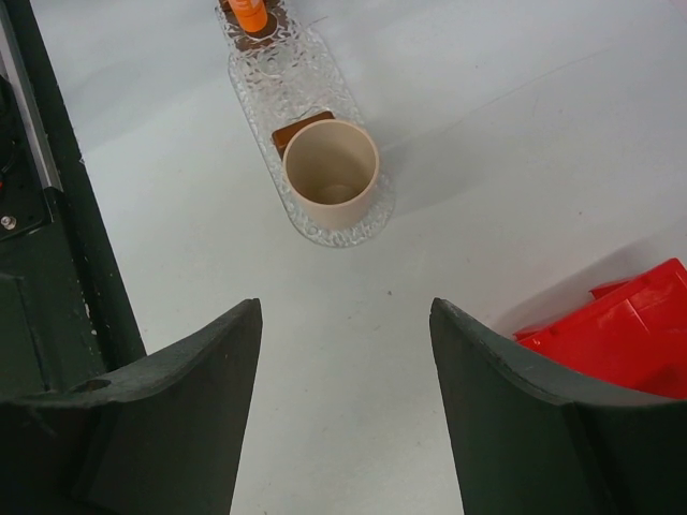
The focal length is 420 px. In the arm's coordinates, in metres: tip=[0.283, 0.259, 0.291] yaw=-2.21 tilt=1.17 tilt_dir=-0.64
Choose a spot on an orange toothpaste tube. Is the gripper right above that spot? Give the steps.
Orange toothpaste tube: pixel (251, 18)
Where the gripper would land: (351, 353)
Error right in the picture: about -0.093 m
Error up in the picture: about 0.307 m
Picture right, in the arm's axes = (cos(yaw), sin(yaw)) = (cos(-2.21), sin(-2.21)) = (-0.597, -0.803)
Picture up, in the arm's axes = (-sin(yaw), cos(yaw)) = (0.803, -0.597)
Move = error right * picture right + error up * picture up = -0.093 * (-0.597, -0.803) + 0.307 * (0.803, -0.597) = (0.302, -0.109) m
Goal = tip + move = (0.283, 0.259) + (0.302, -0.109) = (0.585, 0.150) m
Length of the move = sqrt(0.302^2 + (-0.109)^2) = 0.321 m
Lined up (within 0.02 m)? 0.321 >= 0.02, so no
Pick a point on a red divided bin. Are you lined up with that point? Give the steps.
Red divided bin: pixel (626, 340)
Where the gripper would land: (351, 353)
Error right in the picture: about 0.267 m
Error up in the picture: about 0.009 m
Picture right, in the arm's axes = (cos(yaw), sin(yaw)) = (cos(-2.21), sin(-2.21)) = (-0.597, -0.803)
Picture up, in the arm's axes = (-sin(yaw), cos(yaw)) = (0.803, -0.597)
Move = error right * picture right + error up * picture up = 0.267 * (-0.597, -0.803) + 0.009 * (0.803, -0.597) = (-0.152, -0.220) m
Goal = tip + move = (0.283, 0.259) + (-0.152, -0.220) = (0.131, 0.039) m
Length of the move = sqrt((-0.152)^2 + (-0.220)^2) = 0.267 m
Lined up (within 0.02 m)? 0.267 >= 0.02, so no
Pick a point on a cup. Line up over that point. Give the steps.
Cup: pixel (330, 156)
Where the gripper would land: (351, 353)
Error right in the picture: about -0.018 m
Error up in the picture: about 0.175 m
Picture right, in the arm's axes = (cos(yaw), sin(yaw)) = (cos(-2.21), sin(-2.21)) = (-0.597, -0.803)
Picture up, in the arm's axes = (-sin(yaw), cos(yaw)) = (0.803, -0.597)
Move = error right * picture right + error up * picture up = -0.018 * (-0.597, -0.803) + 0.175 * (0.803, -0.597) = (0.151, -0.090) m
Goal = tip + move = (0.283, 0.259) + (0.151, -0.090) = (0.434, 0.169) m
Length of the move = sqrt(0.151^2 + (-0.090)^2) = 0.176 m
Lined up already (within 0.02 m)? 0.176 >= 0.02, so no
